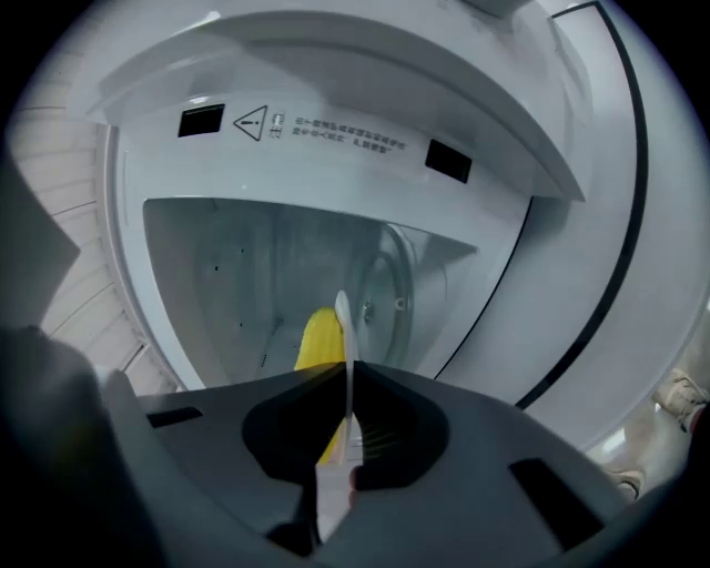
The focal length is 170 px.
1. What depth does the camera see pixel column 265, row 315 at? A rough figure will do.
About 13 inches.
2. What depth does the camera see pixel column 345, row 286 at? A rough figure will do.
About 14 inches.
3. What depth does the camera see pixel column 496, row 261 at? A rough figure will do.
About 3 inches.
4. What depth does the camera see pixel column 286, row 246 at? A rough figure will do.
About 12 inches.
